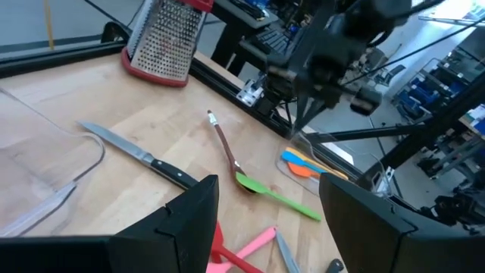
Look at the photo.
Q: To drag the handle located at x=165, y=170 toward the centre of the photo, which way should it be pulled, right or left?
Options: left | right
A: right
Q: After giving the photo a quarter turn to the right, is the gripper above or below the handle?
Options: below | above
A: below
